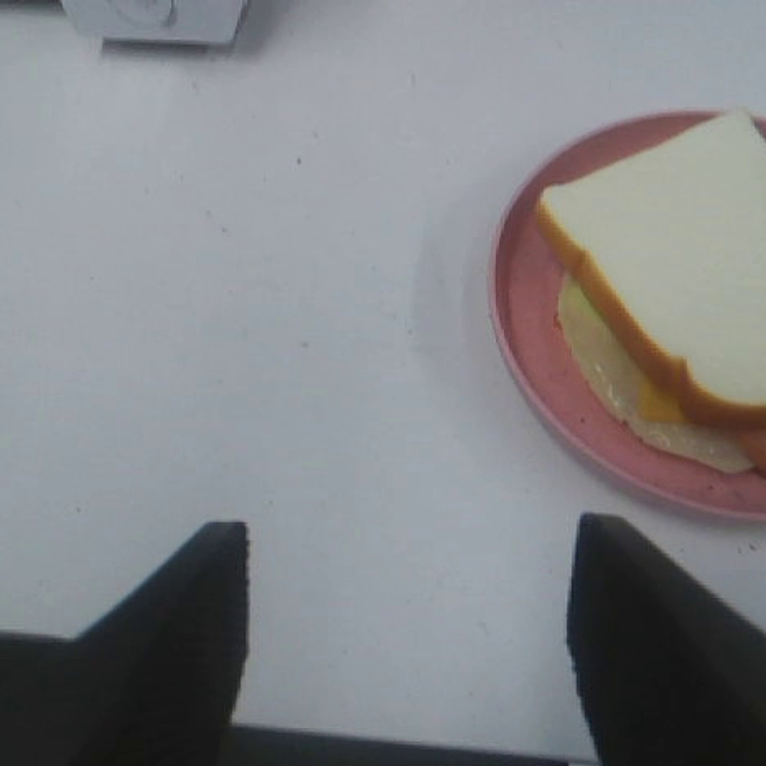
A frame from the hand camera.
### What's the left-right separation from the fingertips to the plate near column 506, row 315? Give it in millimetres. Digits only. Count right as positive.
51

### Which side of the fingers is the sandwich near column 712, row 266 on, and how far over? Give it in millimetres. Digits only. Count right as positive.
128

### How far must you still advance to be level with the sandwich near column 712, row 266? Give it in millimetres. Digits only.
223

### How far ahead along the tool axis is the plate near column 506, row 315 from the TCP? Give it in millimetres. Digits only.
256

